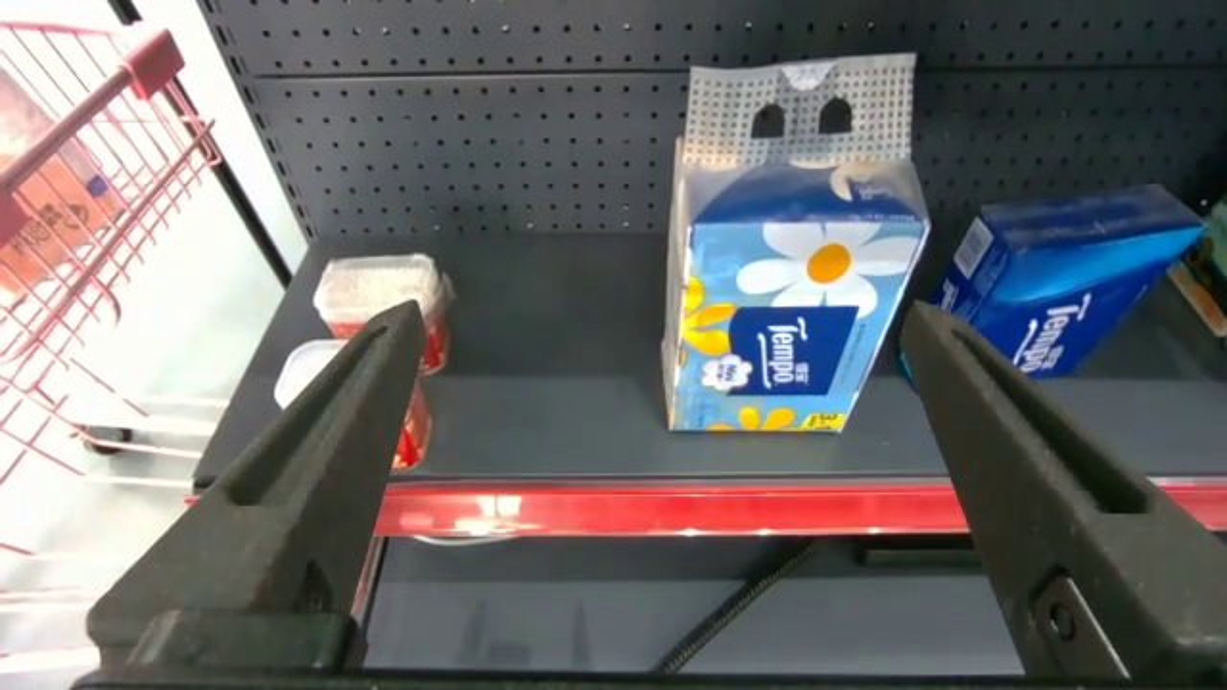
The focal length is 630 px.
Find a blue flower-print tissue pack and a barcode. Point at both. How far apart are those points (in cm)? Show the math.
Blue flower-print tissue pack: at (798, 223), depth ≈ 34.7 cm
Barcode: at (978, 238), depth ≈ 43.5 cm
Gap in the image plane ≈ 15.0 cm
Depth gap = 43.5 − 34.7 = 8.8 cm
Distance = √(gap in the image plane² + depth gap²) = √(15.0² + 8.8²) = 17.4 cm
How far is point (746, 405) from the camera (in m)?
0.463
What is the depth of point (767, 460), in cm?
47.8
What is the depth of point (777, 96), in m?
0.349
